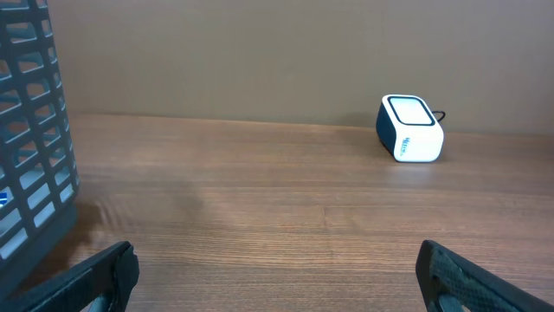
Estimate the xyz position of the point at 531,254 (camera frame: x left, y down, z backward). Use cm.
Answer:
(-30.1, 11.6, -32.9)

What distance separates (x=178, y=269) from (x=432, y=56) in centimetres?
59.4

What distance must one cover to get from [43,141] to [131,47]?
0.375 m

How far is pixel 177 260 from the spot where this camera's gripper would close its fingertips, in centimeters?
23.5

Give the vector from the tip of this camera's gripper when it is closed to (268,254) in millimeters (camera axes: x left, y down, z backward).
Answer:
(9, 73, -211)

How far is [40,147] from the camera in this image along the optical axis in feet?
0.831

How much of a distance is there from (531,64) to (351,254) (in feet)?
1.948

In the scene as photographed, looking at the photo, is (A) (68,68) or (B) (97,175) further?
(A) (68,68)

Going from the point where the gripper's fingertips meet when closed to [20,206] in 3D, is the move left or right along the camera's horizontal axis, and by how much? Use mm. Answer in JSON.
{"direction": "left", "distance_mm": 219}

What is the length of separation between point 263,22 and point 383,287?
485 mm

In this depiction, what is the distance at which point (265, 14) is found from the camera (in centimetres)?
53.1

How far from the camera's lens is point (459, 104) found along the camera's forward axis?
2.022ft

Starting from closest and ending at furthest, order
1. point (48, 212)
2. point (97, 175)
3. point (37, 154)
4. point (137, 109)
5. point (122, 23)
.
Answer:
point (37, 154) < point (48, 212) < point (97, 175) < point (122, 23) < point (137, 109)

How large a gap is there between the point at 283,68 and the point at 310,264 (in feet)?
1.347

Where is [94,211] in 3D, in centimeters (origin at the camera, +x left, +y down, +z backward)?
(22.7, 6.9, -34.6)

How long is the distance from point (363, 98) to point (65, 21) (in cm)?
61.7

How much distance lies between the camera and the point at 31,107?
0.782 feet

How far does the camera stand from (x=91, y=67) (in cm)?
57.8

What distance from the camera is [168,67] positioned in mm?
579

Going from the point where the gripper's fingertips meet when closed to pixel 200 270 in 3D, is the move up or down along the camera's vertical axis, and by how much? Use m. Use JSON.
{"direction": "down", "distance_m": 0.082}

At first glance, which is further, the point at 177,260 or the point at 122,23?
the point at 122,23

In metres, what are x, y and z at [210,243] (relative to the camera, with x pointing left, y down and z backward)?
(0.075, 0.097, -0.315)

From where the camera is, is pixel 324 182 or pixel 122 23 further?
pixel 122 23

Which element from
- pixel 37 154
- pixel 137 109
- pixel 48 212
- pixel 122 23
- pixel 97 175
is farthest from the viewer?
pixel 137 109

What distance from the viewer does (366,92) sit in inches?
23.80

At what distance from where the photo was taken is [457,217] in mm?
379

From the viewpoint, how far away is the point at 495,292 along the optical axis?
0.204 feet
